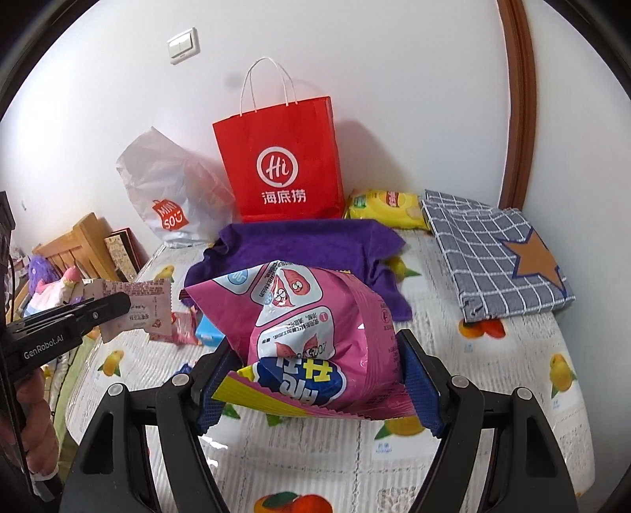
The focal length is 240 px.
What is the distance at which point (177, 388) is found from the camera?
2.44 inches

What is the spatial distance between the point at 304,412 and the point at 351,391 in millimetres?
19

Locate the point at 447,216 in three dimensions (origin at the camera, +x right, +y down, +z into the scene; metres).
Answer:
(0.255, -0.103, 0.432)

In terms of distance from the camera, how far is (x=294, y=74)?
0.401 m

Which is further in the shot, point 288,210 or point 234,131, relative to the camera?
point 288,210

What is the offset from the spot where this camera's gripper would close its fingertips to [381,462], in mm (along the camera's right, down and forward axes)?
(62, 164, 57)

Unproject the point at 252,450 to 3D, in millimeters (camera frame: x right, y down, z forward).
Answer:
(-76, 204, 209)

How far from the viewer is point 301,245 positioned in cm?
48.3

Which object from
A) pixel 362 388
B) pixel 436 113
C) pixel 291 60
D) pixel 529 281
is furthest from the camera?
pixel 436 113

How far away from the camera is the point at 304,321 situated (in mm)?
83

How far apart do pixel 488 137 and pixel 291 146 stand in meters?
0.476

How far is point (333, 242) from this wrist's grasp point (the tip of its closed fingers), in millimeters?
361

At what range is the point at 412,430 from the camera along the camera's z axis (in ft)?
0.681

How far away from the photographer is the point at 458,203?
502mm

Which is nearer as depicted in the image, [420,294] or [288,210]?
[420,294]

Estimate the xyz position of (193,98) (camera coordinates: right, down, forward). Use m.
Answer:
(-0.316, -0.423, 0.431)

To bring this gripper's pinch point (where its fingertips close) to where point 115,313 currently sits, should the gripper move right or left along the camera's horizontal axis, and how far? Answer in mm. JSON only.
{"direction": "left", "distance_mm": 166}

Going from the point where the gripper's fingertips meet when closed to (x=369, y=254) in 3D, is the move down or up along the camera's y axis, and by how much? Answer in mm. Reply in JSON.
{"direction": "up", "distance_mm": 60}

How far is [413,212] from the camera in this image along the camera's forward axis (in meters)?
0.474

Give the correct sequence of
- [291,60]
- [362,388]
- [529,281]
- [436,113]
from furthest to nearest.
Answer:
1. [436,113]
2. [291,60]
3. [529,281]
4. [362,388]

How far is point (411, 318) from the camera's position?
32.4 centimetres

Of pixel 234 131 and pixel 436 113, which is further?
pixel 436 113

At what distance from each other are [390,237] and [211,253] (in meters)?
0.344

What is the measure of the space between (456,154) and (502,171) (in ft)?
0.499

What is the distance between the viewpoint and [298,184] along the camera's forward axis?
447 mm

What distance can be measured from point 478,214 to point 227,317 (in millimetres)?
568

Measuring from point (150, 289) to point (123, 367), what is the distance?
276mm
